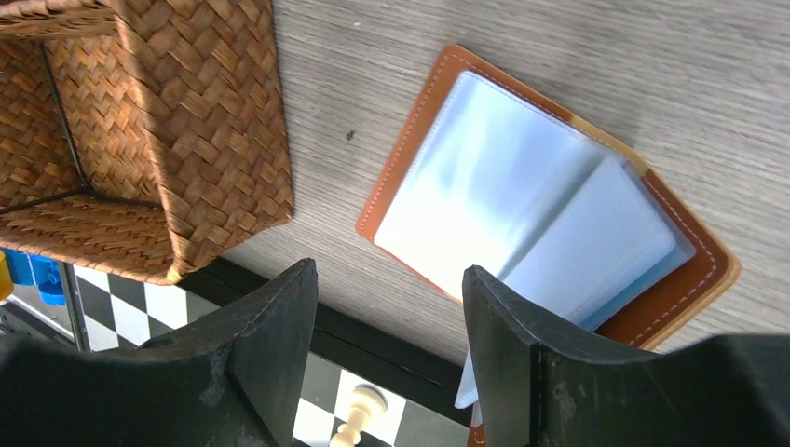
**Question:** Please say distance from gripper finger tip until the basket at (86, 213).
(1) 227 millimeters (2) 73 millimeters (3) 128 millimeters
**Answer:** (1)

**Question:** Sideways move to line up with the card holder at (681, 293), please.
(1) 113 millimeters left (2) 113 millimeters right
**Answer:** (2)

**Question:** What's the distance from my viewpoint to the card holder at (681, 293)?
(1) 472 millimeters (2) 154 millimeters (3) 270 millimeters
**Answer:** (2)

